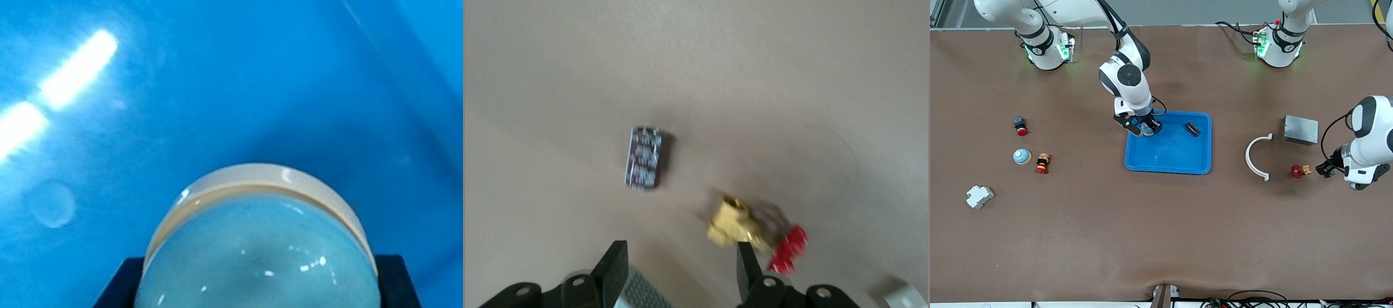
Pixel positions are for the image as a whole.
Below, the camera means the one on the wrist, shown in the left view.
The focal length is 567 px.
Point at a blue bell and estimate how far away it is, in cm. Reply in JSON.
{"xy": [254, 282], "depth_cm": 11.5}
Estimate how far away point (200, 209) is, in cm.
12.7
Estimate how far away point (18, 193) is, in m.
0.179
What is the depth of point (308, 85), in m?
0.167
